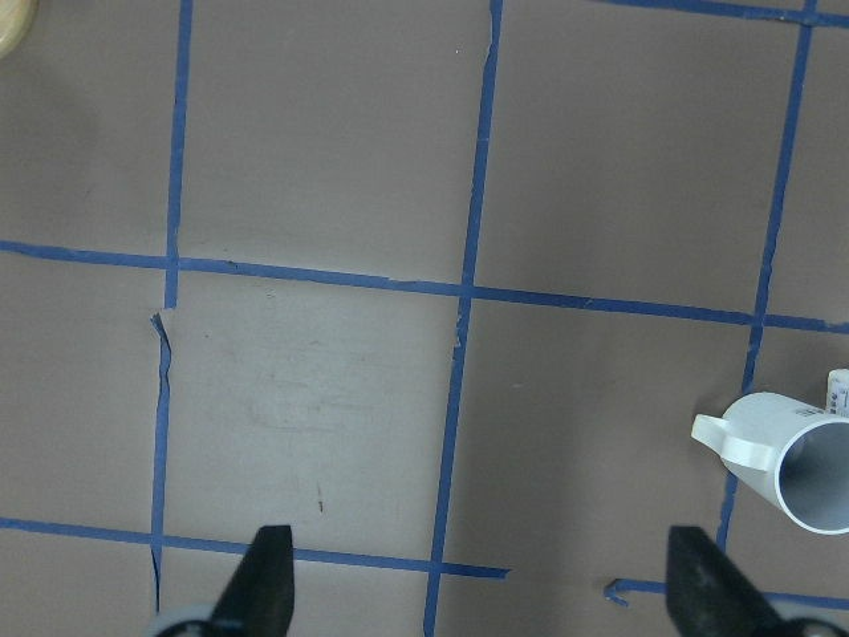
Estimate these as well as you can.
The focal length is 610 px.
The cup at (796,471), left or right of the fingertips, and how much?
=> 28.7 cm to the right
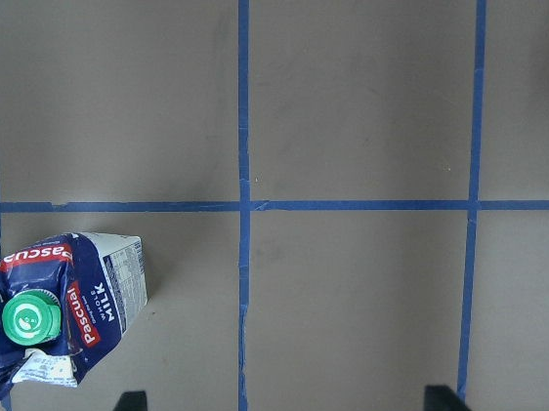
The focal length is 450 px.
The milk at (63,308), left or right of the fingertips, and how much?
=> 12.5 cm to the left
